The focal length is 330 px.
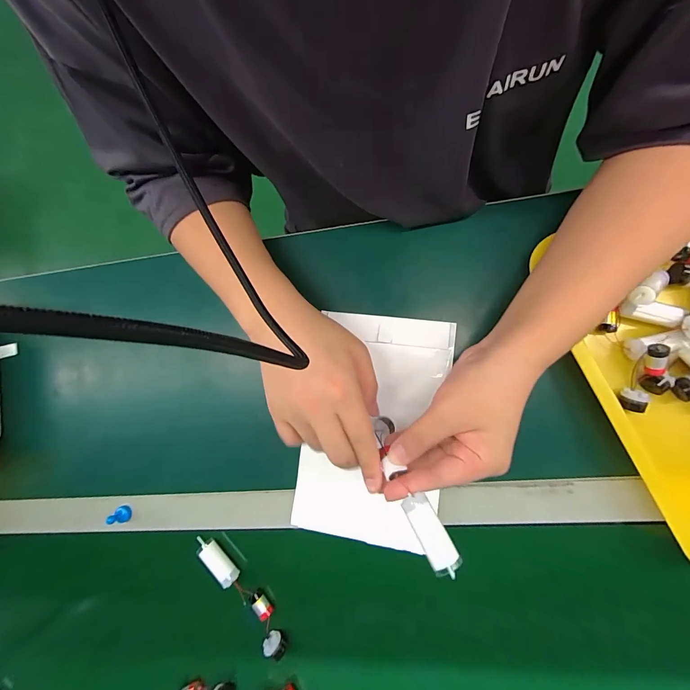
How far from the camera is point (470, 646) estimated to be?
405 mm

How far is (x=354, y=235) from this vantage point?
1.269 ft

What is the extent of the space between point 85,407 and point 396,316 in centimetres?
41.4

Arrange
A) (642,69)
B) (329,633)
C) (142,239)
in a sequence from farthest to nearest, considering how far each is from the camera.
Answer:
(142,239)
(329,633)
(642,69)

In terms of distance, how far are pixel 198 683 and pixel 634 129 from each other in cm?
66.4

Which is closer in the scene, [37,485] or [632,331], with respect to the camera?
[632,331]

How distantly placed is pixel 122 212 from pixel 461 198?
2004mm

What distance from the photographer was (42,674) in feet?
1.462

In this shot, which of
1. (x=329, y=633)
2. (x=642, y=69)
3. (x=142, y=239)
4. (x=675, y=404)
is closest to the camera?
(x=642, y=69)

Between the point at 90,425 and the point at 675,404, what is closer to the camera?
the point at 675,404

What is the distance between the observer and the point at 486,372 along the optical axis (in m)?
0.246

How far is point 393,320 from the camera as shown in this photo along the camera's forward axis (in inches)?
14.48

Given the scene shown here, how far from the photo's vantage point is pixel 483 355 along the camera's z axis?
26.1 centimetres

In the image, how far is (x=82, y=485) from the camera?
1.360 feet

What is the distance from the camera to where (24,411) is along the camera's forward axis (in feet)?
1.465

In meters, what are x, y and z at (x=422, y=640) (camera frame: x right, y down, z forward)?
(0.096, 0.366, 0.411)

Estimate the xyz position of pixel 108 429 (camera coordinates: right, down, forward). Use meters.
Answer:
(-0.302, 0.108, 0.423)

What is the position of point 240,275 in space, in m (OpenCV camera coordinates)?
(-0.063, -0.042, 0.201)

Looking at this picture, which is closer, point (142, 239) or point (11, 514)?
point (11, 514)

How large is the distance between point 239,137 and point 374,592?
1.779 feet

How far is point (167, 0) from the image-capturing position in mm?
190

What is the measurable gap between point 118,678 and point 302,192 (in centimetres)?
69.9

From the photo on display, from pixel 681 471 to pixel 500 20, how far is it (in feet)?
1.266
